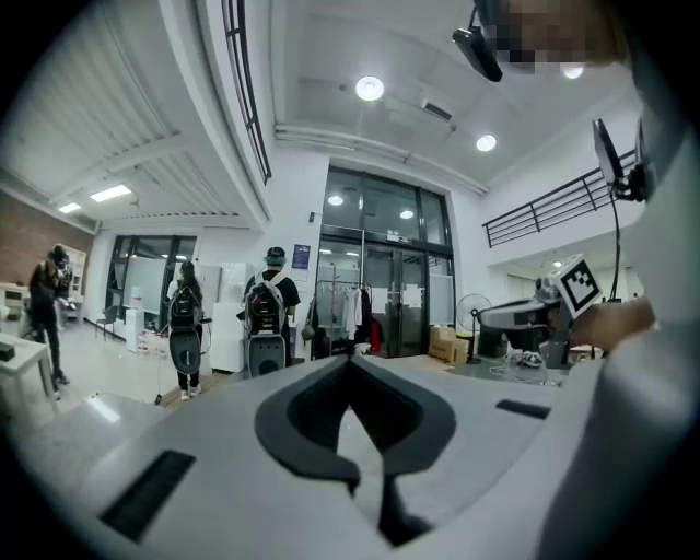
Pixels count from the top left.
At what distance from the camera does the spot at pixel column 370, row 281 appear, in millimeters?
Roughly 3570 mm.
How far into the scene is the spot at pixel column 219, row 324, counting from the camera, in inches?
Roughly 81.6 in.
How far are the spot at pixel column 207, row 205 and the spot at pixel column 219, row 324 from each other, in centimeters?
Roughly 209.5 cm.
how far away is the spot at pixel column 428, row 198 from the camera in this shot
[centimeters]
Roughly 452.7 cm.
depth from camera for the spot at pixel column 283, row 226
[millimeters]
Roughly 3002 mm.
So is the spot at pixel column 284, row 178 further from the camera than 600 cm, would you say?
No.
